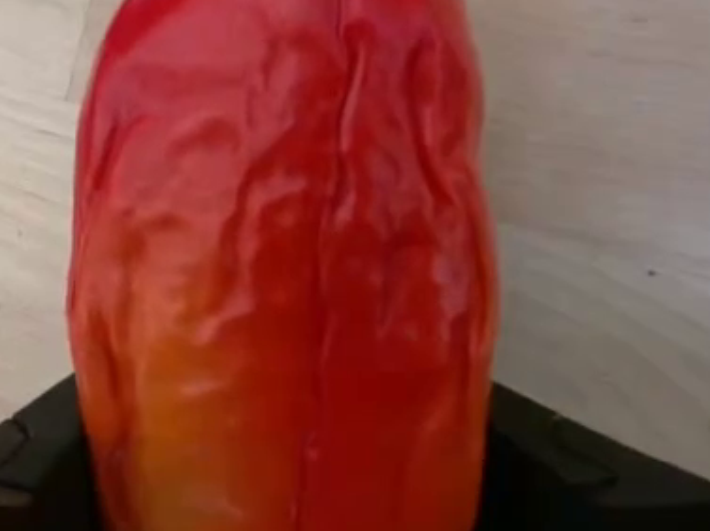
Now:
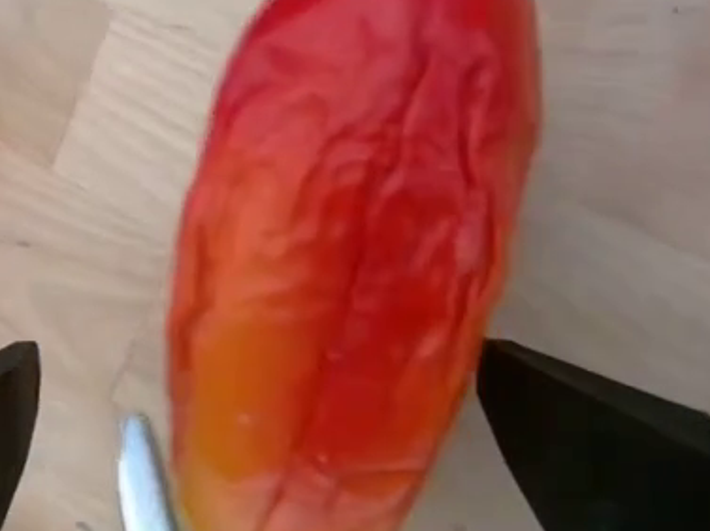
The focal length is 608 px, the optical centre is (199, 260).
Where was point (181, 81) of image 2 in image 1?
out of view
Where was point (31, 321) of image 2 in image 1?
out of view
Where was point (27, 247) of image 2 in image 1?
out of view
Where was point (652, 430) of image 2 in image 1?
on the gripper
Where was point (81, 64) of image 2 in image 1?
out of view
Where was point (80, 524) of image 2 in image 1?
out of view
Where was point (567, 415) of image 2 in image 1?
on the gripper
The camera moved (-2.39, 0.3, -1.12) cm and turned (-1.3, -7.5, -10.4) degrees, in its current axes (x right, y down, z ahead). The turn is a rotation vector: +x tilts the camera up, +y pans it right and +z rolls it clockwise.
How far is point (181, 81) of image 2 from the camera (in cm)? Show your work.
In image 1: out of view, so can't triangulate
Estimated depth ≈ 15.5 cm
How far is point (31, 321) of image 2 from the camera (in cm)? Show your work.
In image 1: out of view, so can't triangulate
Estimated depth ≈ 17.8 cm
